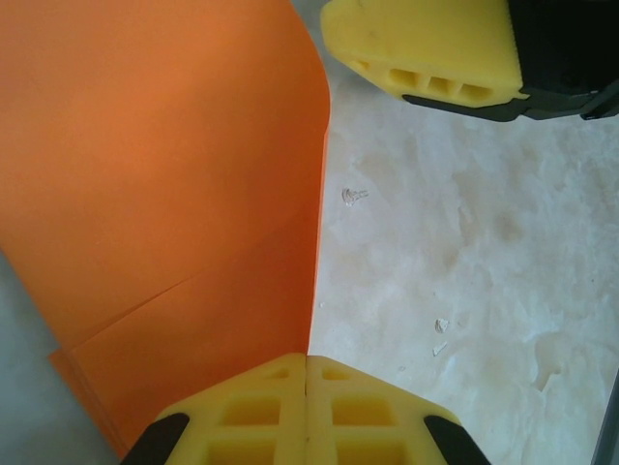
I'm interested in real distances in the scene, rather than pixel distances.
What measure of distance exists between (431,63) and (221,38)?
0.068 meters

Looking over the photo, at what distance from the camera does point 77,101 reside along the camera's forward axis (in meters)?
0.097

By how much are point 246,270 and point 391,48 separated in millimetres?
76

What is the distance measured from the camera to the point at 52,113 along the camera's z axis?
3.67 inches

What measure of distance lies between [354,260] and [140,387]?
0.083 meters

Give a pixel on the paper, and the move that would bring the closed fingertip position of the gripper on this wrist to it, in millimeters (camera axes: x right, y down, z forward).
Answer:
(164, 174), offset (-40, -51, 14)

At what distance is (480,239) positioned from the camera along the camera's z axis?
198 millimetres

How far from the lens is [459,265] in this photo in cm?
18.4

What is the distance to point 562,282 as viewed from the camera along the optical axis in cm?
24.8

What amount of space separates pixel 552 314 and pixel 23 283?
0.265 m

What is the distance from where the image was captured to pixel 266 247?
12.3cm

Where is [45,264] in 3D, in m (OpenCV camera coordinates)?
(-0.060, 0.007, 0.088)

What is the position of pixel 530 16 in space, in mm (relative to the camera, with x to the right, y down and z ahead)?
(58, -56, 97)

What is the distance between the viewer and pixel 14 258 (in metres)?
0.085

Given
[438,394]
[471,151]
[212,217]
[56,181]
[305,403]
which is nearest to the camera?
[305,403]

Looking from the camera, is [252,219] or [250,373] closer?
[250,373]

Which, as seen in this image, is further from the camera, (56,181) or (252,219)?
(252,219)

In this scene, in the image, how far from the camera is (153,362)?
9.8 centimetres
